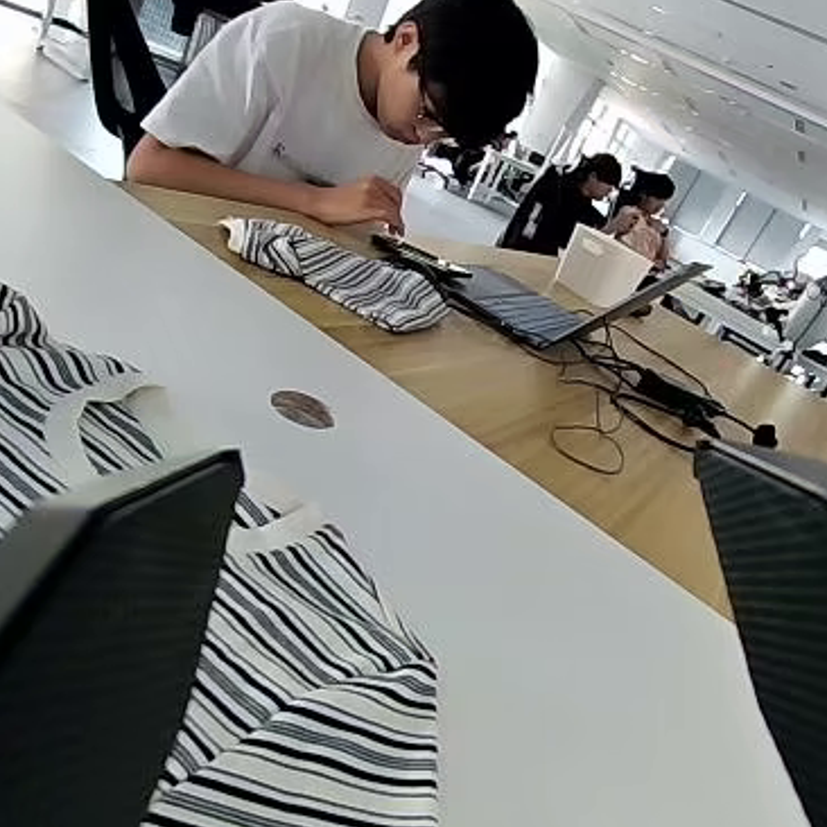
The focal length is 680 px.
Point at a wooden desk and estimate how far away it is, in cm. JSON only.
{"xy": [636, 516], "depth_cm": 58.6}
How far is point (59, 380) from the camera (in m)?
0.35
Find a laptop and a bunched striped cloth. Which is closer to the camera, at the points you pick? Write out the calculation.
Laptop: pixel (514, 308), depth ≈ 95.8 cm
Bunched striped cloth: pixel (335, 272), depth ≈ 73.0 cm
Comparison: 73.0 < 95.8
Closer to the camera: bunched striped cloth
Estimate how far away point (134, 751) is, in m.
0.07
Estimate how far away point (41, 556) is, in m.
0.06
